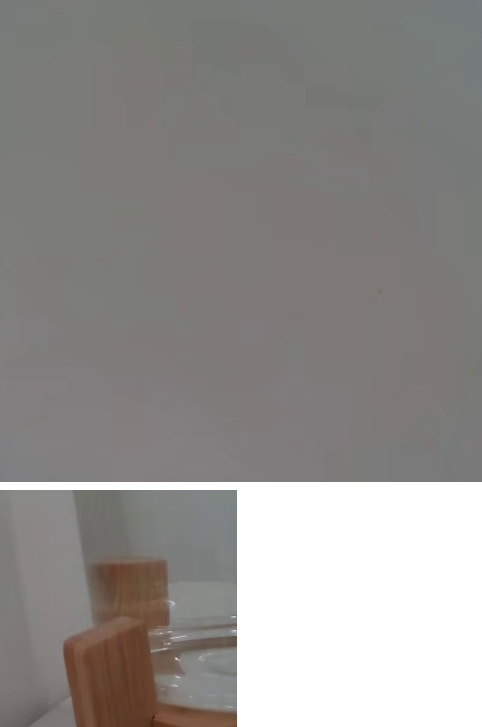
Prompt: Quick one: depth of the point at 109,704?
1: 11.9 centimetres 2: 6.3 centimetres 3: 22.5 centimetres 4: 3.3 centimetres
Response: 3: 22.5 centimetres

Prompt: Find the depth of the point at 201,635.
1: 56.3 centimetres 2: 114.8 centimetres 3: 27.6 centimetres
Response: 3: 27.6 centimetres

Prompt: Need the farther of the point at 102,606 and the point at 16,719 from the camera.
1: the point at 102,606 2: the point at 16,719
Response: 2: the point at 16,719

Prompt: From the camera's point of view, is the point at 61,547 more than 100 centimetres away?
1: Yes 2: No
Response: 2: No

Prompt: Can you see whether the point at 193,696 or the point at 22,597 is farther from the camera?
1: the point at 22,597 2: the point at 193,696
Response: 1: the point at 22,597

Prompt: Say how far the point at 193,696 is from the point at 61,547.
1: 25.9 centimetres 2: 120.6 centimetres 3: 55.9 centimetres 4: 260.2 centimetres
Response: 1: 25.9 centimetres

